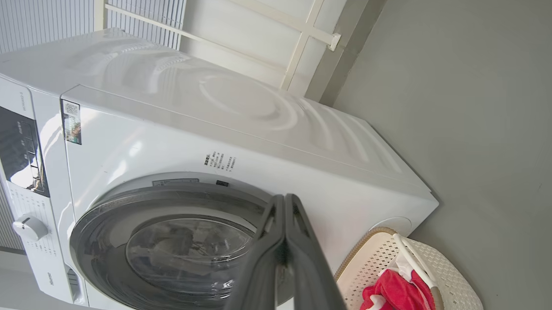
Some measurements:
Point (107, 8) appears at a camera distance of 40.3 inches.
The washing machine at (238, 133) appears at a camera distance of 16.8 inches.
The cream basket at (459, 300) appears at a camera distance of 13.6 inches.
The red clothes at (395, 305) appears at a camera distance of 17.4 inches.
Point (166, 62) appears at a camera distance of 23.2 inches.
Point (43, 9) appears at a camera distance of 40.2 inches.
